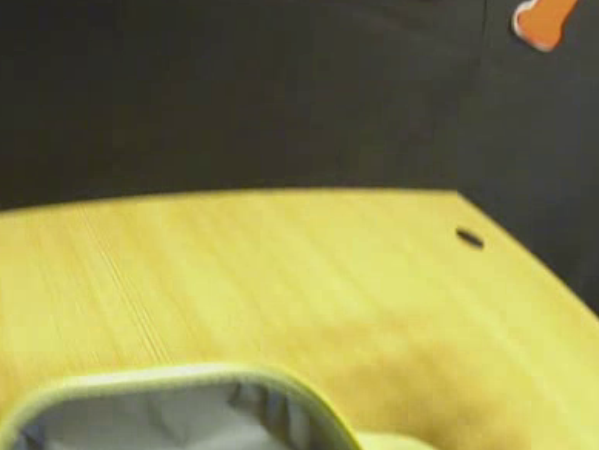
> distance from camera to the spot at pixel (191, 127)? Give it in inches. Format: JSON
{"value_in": 20.0}
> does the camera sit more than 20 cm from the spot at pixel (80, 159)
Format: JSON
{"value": true}
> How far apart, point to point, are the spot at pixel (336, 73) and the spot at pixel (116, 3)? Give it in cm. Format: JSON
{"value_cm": 26.3}
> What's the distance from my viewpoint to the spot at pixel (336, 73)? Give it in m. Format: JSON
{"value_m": 0.552}
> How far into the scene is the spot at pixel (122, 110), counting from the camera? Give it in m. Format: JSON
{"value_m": 0.446}
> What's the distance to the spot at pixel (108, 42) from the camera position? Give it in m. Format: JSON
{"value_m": 0.390}
